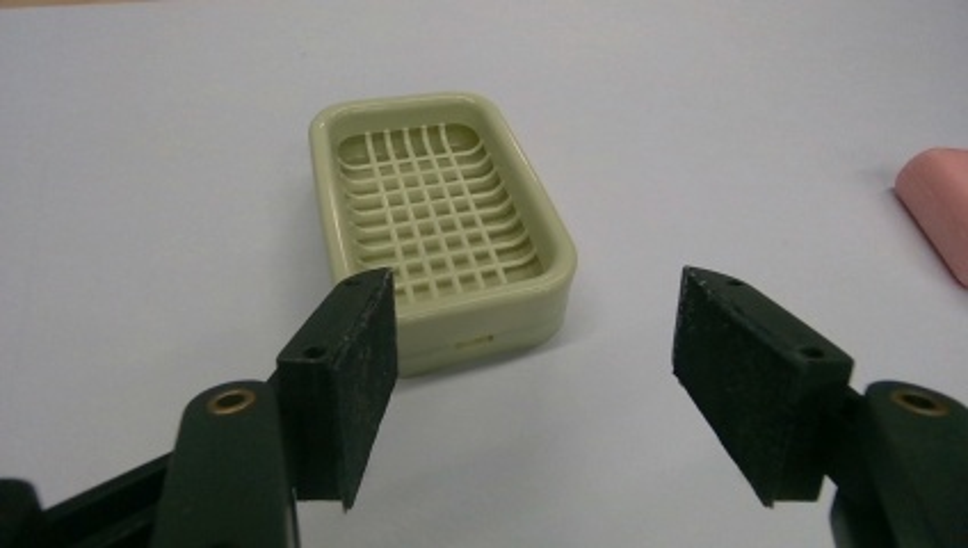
Question: How wide does the hand have to open to take the dish? Measure in centimeters.
Answer: Just about 8.4 centimetres.

Question: From the dish at x=441, y=224, how far is the soap at x=939, y=211? Measure in centimeters.
Answer: About 23.7 centimetres, straight-line.

Question: Tell me how far into the scene the dish sits, measured from the camera. Measure in centimeters.
Answer: Looks like 20.2 centimetres.

